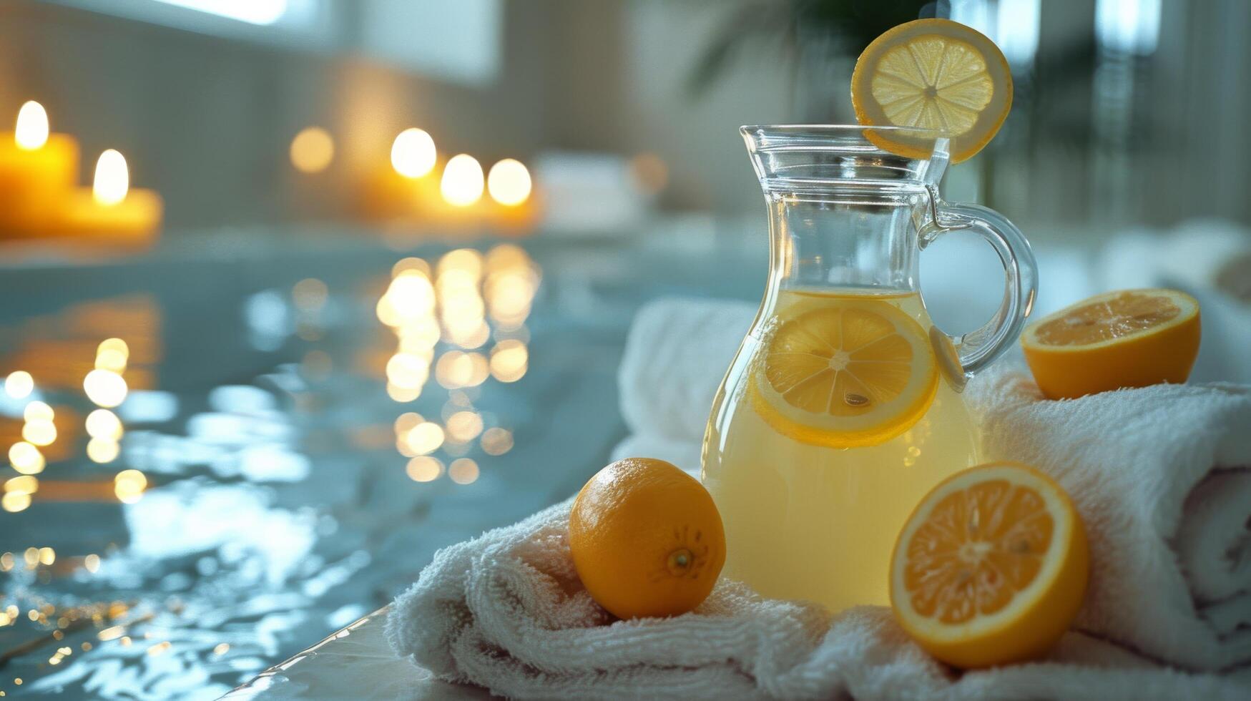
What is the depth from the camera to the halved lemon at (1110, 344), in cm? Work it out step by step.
Edges: (1023, 354), (1200, 329)
Actual size parallel to the image plane ≈ 8.3 cm
Apparent size = √((1200 − 1023)² + (354 − 329)²) = 179 px
Focal length ≈ 1110 px
Distance = focal length × actual size ÷ apparent size = 1110 × 8.3 ÷ 179 = 51.5 cm
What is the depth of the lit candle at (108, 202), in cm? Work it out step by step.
Edges: (65, 206), (163, 206)
Actual size parallel to the image plane ≈ 19.8 cm
Apparent size = 163 − 65 = 98 px
Distance = focal length × actual size ÷ apparent size = 1110 × 19.8 ÷ 98 = 224.3 cm
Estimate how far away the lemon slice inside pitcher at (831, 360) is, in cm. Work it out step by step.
Edges: (750, 371), (939, 369)
Actual size parallel to the image plane ≈ 8.2 cm
Apparent size = √((939 − 750)² + (371 − 369)²) = 189 px
Distance = focal length × actual size ÷ apparent size = 1110 × 8.2 ÷ 189 = 48.2 cm
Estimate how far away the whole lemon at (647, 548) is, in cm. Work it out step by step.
Edges: (646, 458), (646, 618)
Actual size parallel to the image plane ≈ 6.5 cm
Apparent size = 618 − 458 = 160 px
Distance = focal length × actual size ÷ apparent size = 1110 × 6.5 ÷ 160 = 45.1 cm
